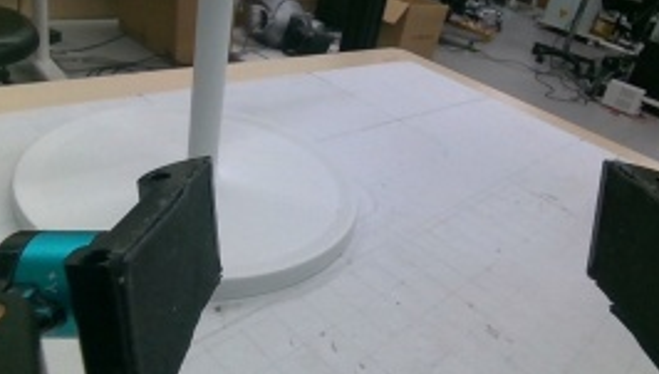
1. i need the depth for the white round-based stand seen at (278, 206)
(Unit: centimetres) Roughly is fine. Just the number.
34
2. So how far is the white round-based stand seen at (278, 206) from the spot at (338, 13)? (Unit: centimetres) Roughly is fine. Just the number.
297
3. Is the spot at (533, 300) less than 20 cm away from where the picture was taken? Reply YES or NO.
NO
